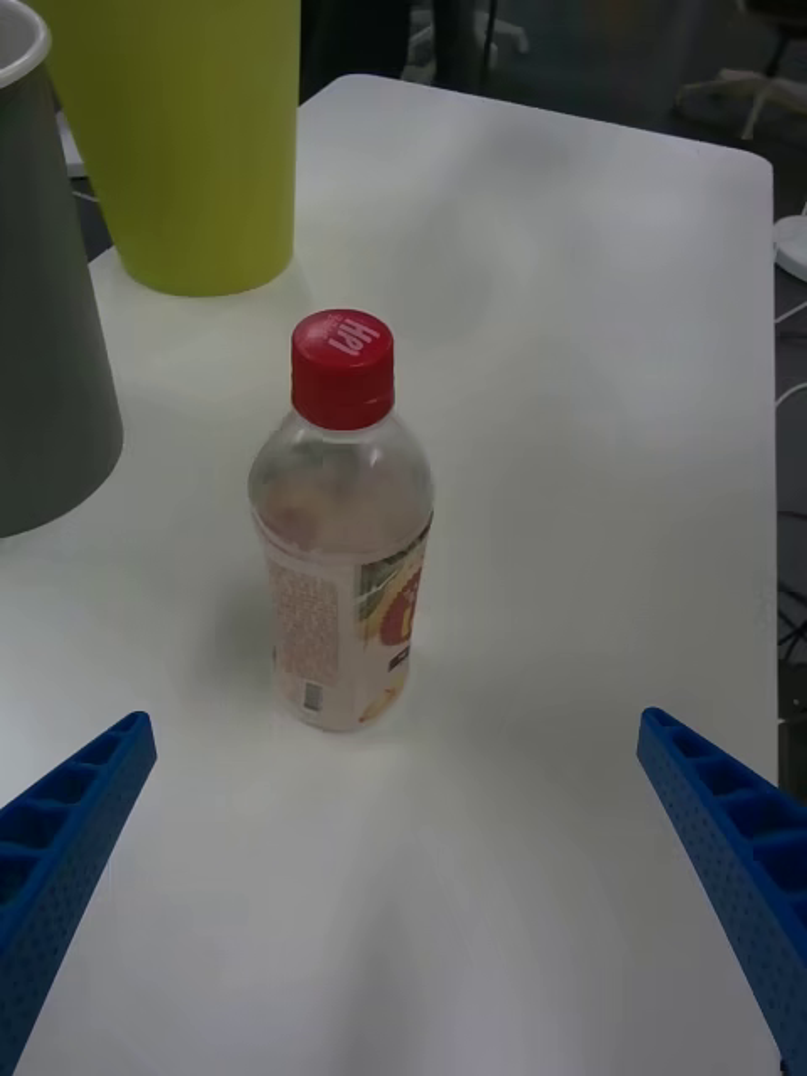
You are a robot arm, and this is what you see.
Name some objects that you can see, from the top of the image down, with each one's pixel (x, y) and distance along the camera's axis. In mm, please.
1. yellow-green cup: [180, 113], 452 mm
2. gray cup: [61, 431], 381 mm
3. plastic bottle with red cap: [342, 493], 216 mm

